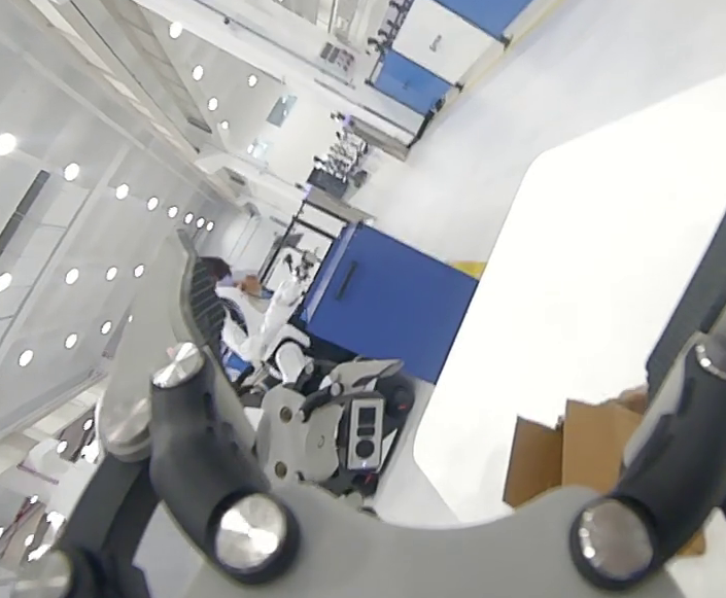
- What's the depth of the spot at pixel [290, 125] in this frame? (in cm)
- Maybe 552.1 centimeters.
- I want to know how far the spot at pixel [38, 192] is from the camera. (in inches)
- 192.8 inches, roughly.
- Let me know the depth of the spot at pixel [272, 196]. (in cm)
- Estimated at 579.2 centimeters.
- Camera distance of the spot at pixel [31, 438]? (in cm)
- Looks like 601.7 centimeters.
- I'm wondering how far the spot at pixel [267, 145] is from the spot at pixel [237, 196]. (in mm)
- Just about 714 millimeters.
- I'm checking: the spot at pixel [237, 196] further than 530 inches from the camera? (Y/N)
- N
